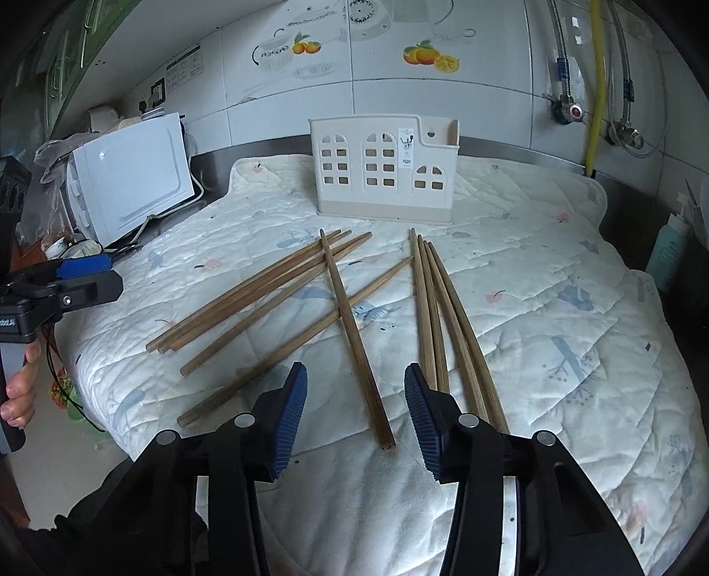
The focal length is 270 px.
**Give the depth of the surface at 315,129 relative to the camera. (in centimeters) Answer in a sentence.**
The distance between the lens and the surface at 315,129 is 30.5 cm.

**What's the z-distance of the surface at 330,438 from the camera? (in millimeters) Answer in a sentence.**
The surface at 330,438 appears at a camera distance of 128 mm.

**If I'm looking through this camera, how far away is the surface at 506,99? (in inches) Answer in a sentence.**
Measured from the camera, the surface at 506,99 is 12.5 in away.

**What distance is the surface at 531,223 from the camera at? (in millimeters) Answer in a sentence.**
Relative to the camera, the surface at 531,223 sits at a depth of 350 mm.

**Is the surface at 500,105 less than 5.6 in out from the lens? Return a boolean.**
False

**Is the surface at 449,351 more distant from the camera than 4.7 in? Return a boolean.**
True

